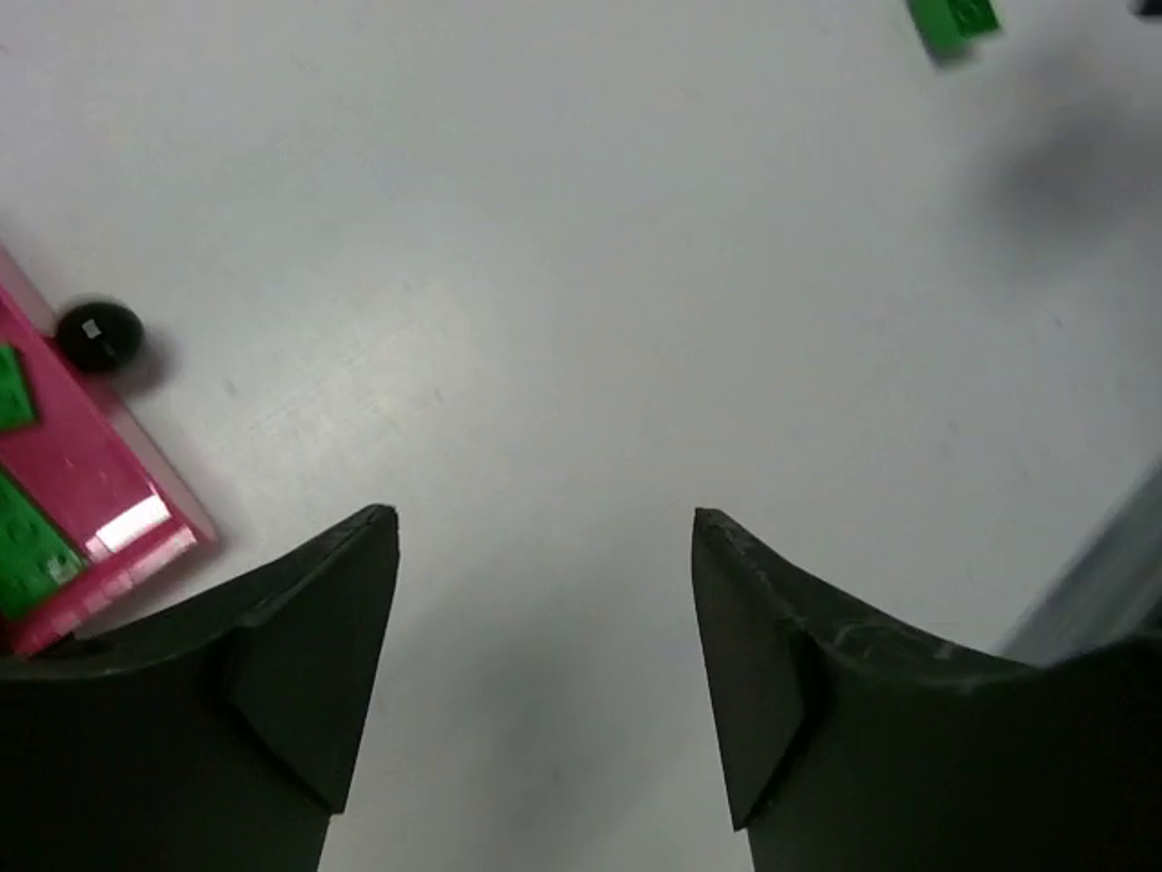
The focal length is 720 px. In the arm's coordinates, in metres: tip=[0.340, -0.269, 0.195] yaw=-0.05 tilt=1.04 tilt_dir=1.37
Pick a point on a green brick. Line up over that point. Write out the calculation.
Green brick: pixel (39, 562)
Where the gripper would land: (463, 531)
Offset right in the picture ≈ -0.161 m
Offset up in the picture ≈ -0.013 m
Picture right, in the arm's axes = (cos(yaw), sin(yaw)) = (cos(-0.05), sin(-0.05)) = (0.999, -0.050)
Picture up, in the arm's axes = (-sin(yaw), cos(yaw)) = (0.050, 0.999)
Move = offset right × picture right + offset up × picture up = -0.161 × (0.999, -0.050) + (-0.013) × (0.050, 0.999) = (-0.161, -0.005) m
Target = tip + move = (0.340, -0.269) + (-0.161, -0.005) = (0.179, -0.274) m
Distance to move = √((-0.161)² + (-0.005)²) = 0.161 m
Lined up already (within 0.02 m)? 0.161 ≥ 0.02, so no
